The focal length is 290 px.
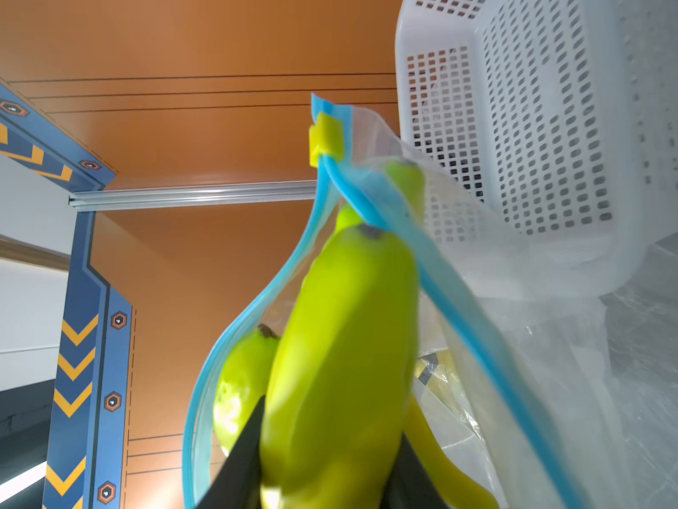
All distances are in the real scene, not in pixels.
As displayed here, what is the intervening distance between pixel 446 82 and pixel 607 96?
29.2cm

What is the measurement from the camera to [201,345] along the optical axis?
0.795 m

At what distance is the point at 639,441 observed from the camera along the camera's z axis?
0.241 m

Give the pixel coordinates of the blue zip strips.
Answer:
(445,283)

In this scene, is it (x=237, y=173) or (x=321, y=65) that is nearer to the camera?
(x=321, y=65)

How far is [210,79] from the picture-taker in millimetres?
492

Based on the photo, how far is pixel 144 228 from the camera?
83.7 centimetres

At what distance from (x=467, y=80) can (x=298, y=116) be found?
0.346 meters

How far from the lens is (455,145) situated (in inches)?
15.23

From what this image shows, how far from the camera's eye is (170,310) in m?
0.803

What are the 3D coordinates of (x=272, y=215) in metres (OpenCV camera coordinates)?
(-0.215, -0.117, 0.894)

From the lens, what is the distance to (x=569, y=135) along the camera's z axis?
278mm

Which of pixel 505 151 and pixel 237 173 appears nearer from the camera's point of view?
pixel 505 151

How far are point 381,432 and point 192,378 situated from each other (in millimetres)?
873

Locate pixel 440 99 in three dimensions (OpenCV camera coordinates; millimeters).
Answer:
(137, -197, 393)

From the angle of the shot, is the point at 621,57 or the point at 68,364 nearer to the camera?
the point at 621,57

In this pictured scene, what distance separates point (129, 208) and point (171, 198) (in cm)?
13.5

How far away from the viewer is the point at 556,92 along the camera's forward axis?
0.286m
